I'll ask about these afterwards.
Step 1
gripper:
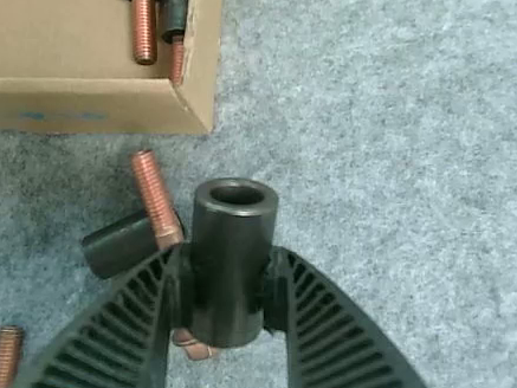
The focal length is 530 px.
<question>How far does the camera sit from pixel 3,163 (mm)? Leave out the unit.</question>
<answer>224</answer>
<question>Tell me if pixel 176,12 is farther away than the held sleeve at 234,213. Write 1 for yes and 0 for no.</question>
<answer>1</answer>
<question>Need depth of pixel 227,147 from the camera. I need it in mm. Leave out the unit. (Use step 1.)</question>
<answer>209</answer>
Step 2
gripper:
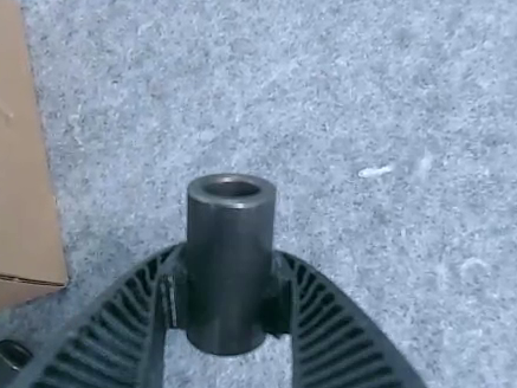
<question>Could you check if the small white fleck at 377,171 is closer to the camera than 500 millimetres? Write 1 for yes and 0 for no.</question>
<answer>1</answer>
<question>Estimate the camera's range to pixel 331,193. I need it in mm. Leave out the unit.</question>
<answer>212</answer>
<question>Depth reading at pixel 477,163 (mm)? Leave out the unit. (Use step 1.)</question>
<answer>193</answer>
